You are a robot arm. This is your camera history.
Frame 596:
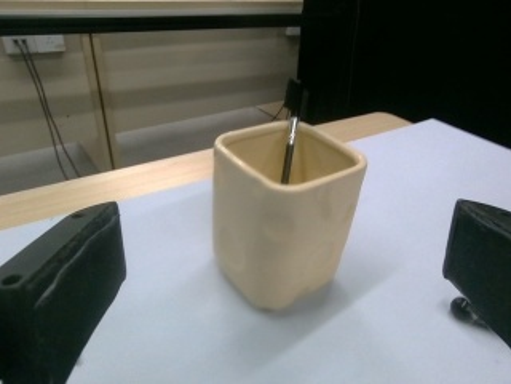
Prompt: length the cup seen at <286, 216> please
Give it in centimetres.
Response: 13.6 cm

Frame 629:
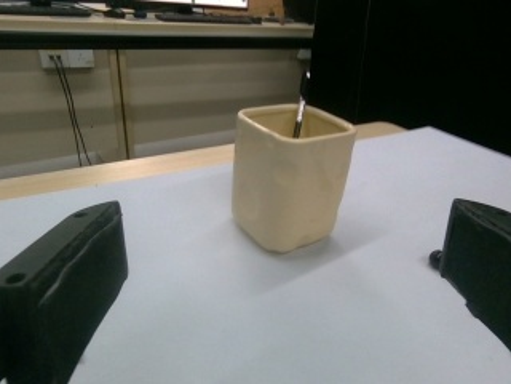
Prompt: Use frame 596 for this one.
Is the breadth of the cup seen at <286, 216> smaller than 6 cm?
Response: No

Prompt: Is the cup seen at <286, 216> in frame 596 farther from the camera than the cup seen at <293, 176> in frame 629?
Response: No

